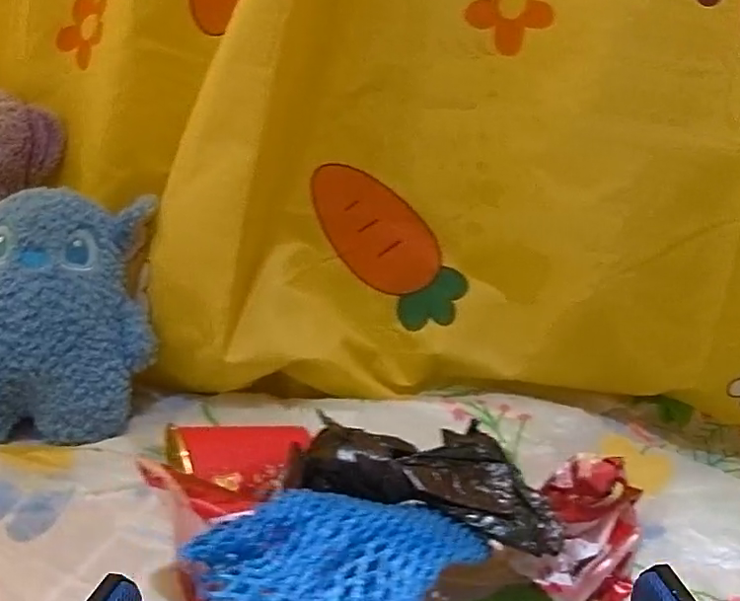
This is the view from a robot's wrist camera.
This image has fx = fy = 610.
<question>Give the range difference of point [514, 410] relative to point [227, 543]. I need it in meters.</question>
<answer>0.299</answer>
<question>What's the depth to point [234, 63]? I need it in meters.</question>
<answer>0.393</answer>
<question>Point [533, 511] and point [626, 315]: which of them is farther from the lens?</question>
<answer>point [626, 315]</answer>
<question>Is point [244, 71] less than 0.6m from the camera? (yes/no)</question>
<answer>yes</answer>
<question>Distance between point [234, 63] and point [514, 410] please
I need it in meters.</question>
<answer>0.342</answer>
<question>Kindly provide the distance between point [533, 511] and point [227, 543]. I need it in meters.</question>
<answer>0.171</answer>
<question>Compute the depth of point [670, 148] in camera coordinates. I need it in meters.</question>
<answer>0.387</answer>
